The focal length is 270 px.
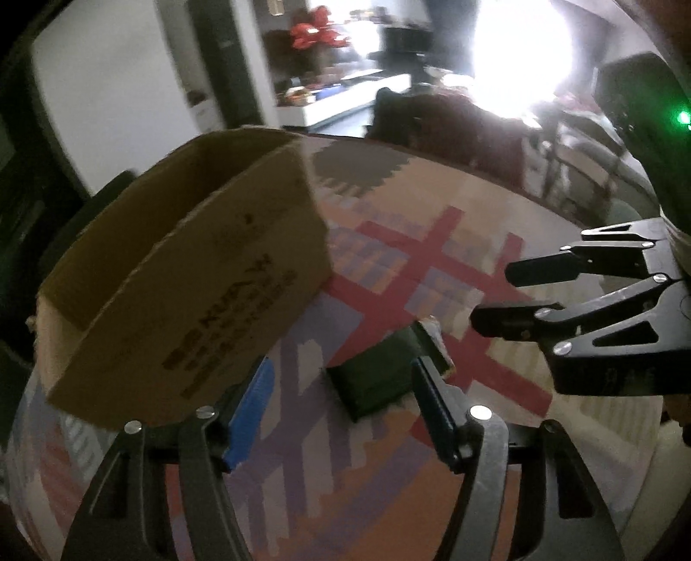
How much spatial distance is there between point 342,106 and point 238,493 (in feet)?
9.01

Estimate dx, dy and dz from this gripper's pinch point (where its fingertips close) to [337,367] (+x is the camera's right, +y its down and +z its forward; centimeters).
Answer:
(-0.4, 2.4, 7.5)

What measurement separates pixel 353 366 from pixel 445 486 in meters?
0.12

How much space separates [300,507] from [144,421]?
130 mm

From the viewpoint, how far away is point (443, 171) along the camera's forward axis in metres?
0.36

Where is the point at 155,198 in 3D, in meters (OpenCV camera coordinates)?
(-0.179, -0.091, 0.195)

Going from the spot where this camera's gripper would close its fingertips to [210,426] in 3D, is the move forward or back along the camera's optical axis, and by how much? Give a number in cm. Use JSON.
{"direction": "back", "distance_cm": 6.3}

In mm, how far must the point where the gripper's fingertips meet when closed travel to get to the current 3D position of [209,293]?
87

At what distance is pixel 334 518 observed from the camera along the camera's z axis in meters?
0.14

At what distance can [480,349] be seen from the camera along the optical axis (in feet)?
0.68

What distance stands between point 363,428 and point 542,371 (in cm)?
16.8

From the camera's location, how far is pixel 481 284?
0.24 m

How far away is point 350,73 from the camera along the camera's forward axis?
2204mm

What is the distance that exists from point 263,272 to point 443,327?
0.522 ft

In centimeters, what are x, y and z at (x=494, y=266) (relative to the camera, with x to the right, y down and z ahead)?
(16.5, -2.9, 25.3)

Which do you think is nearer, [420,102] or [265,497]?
[265,497]

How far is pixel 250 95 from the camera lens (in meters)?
2.09

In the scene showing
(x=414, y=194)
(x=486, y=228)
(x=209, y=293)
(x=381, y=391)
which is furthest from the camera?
(x=414, y=194)

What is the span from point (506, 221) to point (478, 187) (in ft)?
0.26

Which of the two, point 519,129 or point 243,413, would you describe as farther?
point 519,129

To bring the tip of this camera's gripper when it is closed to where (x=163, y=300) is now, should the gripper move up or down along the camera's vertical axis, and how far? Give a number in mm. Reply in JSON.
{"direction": "up", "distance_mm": 31}

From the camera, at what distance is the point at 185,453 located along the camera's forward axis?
0.05 meters

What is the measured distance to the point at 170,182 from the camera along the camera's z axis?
20.3cm

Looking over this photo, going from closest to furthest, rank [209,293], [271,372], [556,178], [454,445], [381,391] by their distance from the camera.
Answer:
[454,445], [271,372], [209,293], [381,391], [556,178]

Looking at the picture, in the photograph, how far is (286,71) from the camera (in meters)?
1.77

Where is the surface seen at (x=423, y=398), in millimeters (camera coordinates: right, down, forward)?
(31, 41, 93)

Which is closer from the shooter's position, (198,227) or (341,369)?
(198,227)
